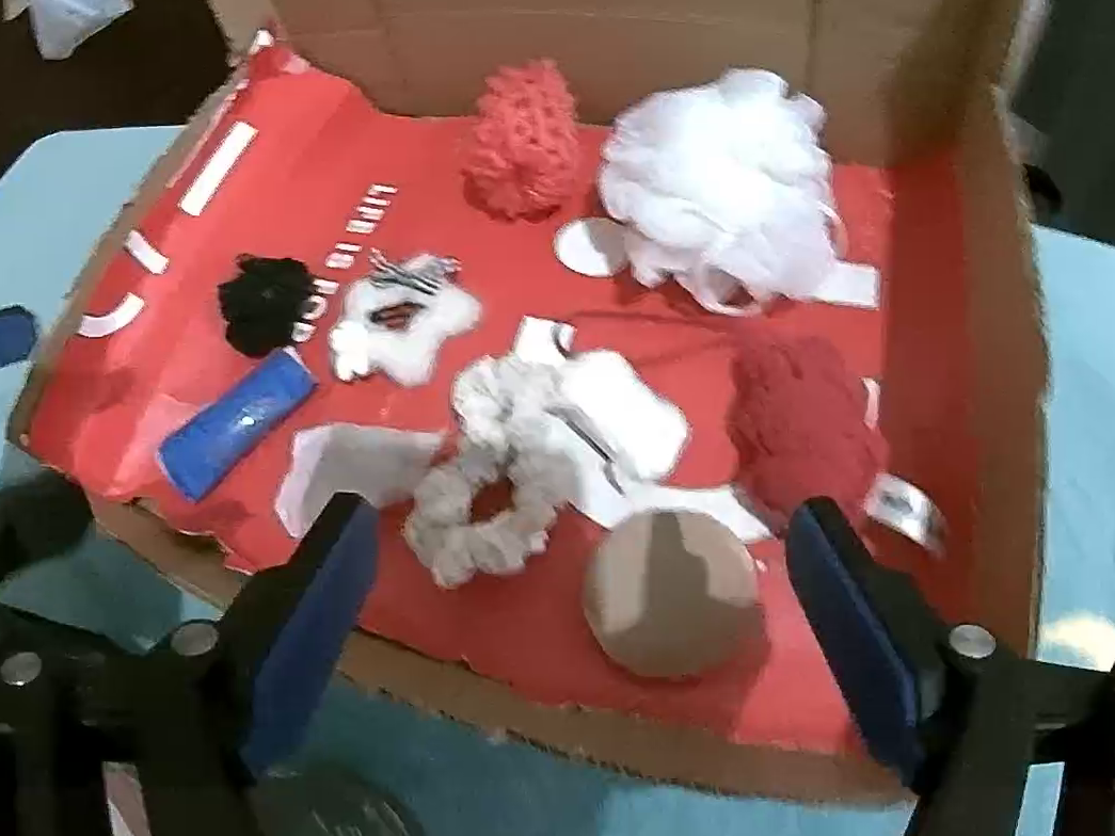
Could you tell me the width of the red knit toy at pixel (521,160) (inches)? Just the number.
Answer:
1.7
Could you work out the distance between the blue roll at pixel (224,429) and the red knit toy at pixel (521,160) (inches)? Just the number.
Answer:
6.4
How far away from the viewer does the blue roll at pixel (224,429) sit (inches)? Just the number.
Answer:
9.3
